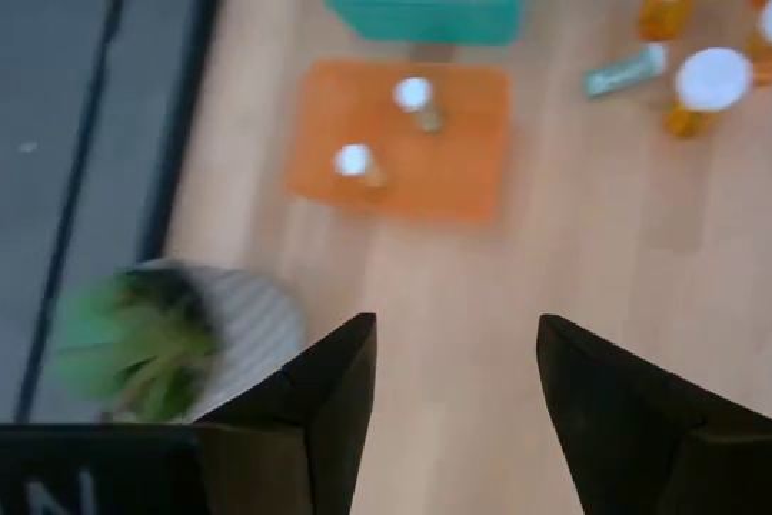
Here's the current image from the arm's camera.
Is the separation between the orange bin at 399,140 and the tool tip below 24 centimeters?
no
